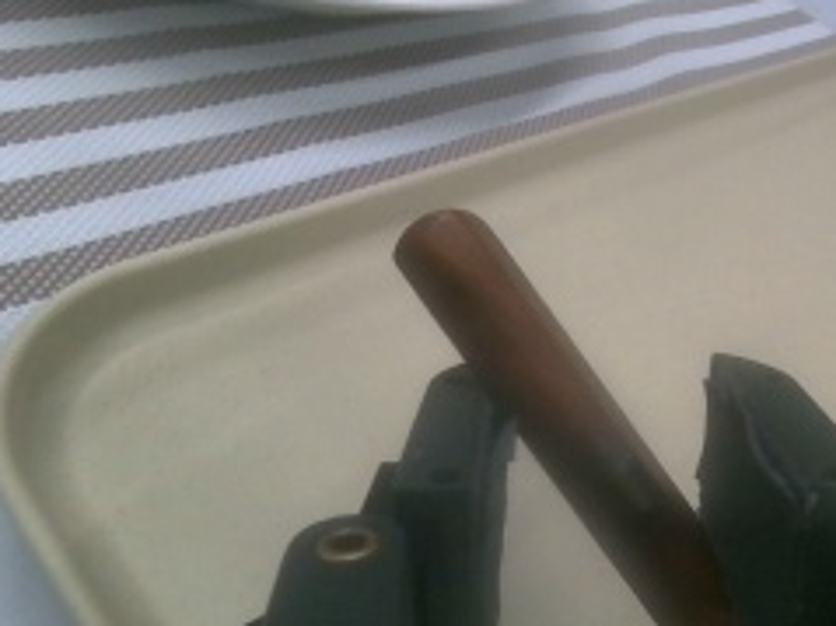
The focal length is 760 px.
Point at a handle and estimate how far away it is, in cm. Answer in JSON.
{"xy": [561, 389], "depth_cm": 8.8}
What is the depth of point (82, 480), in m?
0.121
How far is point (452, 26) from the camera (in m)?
0.253
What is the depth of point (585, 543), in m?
0.143
